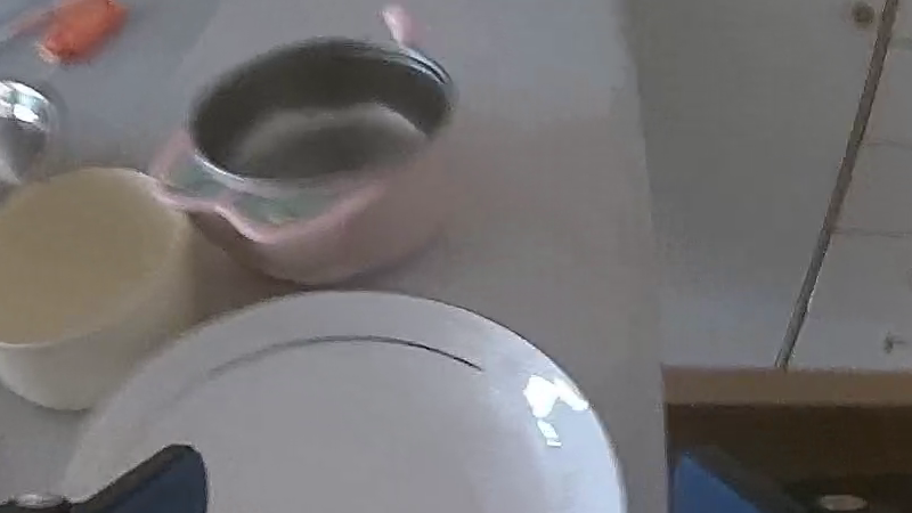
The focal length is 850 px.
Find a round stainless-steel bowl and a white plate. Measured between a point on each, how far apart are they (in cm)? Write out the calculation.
Round stainless-steel bowl: at (333, 112), depth ≈ 42.8 cm
White plate: at (415, 488), depth ≈ 32.0 cm
Offset in the image plane ≈ 17.0 cm
Depth offset = 42.8 - 32.0 = 10.8 cm
Total distance = √(offset in the image plane² + depth offset²) = √(17.0² + 10.8²) = 20.1 cm
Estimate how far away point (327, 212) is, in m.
0.34
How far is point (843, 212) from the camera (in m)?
0.97
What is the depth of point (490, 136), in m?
0.49
